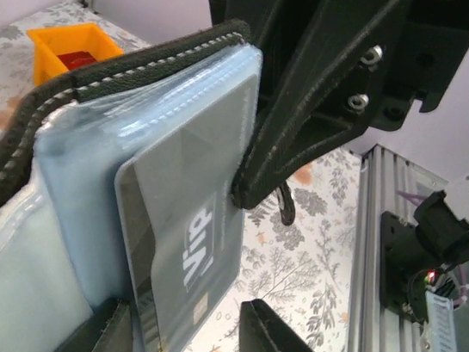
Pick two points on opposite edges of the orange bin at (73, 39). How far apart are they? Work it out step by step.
True size ≈ 12.7 cm
Edge pixels: (34, 57), (116, 45)
Size in the image = √((116 - 34)² + (57 - 45)²) = 83 px
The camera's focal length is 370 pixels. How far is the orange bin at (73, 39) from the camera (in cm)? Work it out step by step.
Depth = focal length × true size / size in the image = 370 × 12.7 / 83 = 56.6 cm
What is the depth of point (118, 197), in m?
0.071
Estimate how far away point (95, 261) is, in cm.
7.8
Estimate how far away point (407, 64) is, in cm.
13.9
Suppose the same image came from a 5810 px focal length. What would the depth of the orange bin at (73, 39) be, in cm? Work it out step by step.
Depth = focal length × true size / size in the image = 5810 × 12.7 / 83 = 889.0 cm
